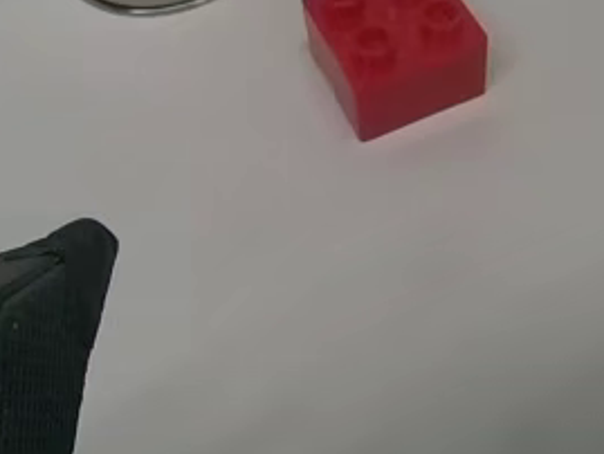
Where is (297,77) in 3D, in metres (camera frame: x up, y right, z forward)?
(0.035, -0.001, 0.208)

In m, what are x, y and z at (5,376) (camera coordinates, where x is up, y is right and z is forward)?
(-0.012, -0.024, 0.073)

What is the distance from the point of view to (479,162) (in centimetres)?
18.7

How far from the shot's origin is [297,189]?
19.0cm

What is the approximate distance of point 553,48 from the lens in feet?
0.656

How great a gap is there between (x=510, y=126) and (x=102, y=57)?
0.102 meters

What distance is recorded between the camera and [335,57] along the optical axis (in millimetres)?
186

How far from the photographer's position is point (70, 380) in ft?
0.299

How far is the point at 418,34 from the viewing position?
0.186m

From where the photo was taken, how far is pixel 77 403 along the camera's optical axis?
0.093 meters

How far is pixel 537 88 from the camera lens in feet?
0.638

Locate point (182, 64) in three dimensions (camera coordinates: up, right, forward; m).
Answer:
(0.040, -0.029, 0.216)

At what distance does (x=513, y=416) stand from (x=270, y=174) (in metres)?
0.080

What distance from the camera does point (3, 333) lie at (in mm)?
74
